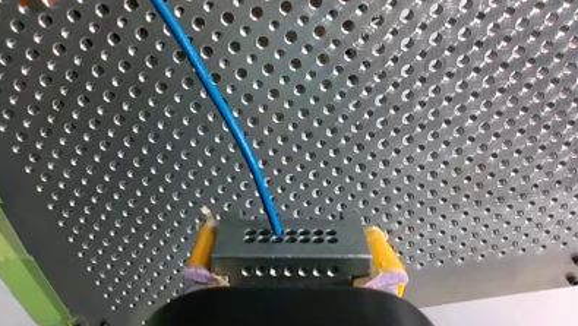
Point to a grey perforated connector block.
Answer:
(289,249)

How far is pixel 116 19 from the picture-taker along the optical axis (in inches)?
11.77

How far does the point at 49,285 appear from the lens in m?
0.440

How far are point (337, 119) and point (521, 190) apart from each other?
18.4 centimetres

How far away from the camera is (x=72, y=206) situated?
38.6 cm

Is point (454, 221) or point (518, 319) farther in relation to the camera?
point (518, 319)

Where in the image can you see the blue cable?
(224,110)

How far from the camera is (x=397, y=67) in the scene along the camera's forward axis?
0.325 m

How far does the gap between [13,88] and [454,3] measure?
317 millimetres

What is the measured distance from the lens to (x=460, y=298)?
1.552 ft

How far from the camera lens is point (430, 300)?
1.553 ft

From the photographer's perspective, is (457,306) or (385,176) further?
(457,306)

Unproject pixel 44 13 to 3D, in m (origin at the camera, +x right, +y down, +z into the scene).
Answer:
(-0.162, -0.099, 0.295)

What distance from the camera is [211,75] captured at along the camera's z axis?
32.8 centimetres

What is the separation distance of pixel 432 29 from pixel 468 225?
0.196 meters

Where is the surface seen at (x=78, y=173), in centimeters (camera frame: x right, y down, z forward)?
(-17.5, 0.9, 36.6)

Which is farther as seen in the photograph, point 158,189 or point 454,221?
point 454,221

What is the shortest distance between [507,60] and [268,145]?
0.188 metres

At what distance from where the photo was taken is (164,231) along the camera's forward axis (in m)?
0.405
